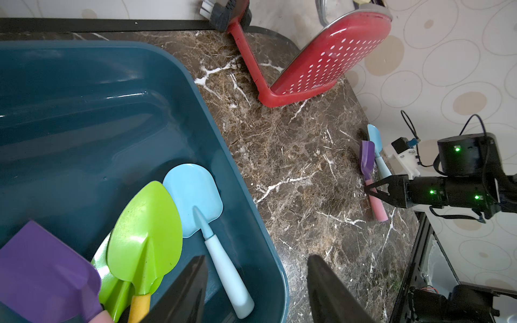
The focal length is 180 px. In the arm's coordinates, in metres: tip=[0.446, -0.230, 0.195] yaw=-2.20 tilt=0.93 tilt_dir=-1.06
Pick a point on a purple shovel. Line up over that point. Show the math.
Purple shovel: pixel (49, 279)
Where the gripper would land: (190, 244)
Error right in the image: about -0.126 m
Error up in the image: about -0.025 m
Image right, in the arm's axes = (cos(yaw), sin(yaw)) = (cos(-2.20), sin(-2.20)) = (-0.589, -0.808)
Image up, in the arm's axes = (-sin(yaw), cos(yaw)) = (0.808, -0.589)
Move = error right * image right + error up * image up = -0.126 * (-0.589, -0.808) + (-0.025) * (0.808, -0.589) = (0.054, 0.117) m
Target = tip + move = (0.446, -0.230) + (0.054, 0.117) = (0.500, -0.113) m
Length of the move = sqrt(0.054^2 + 0.117^2) = 0.129 m
Lined up to begin with (within 0.02 m)? 0.129 >= 0.02, so no
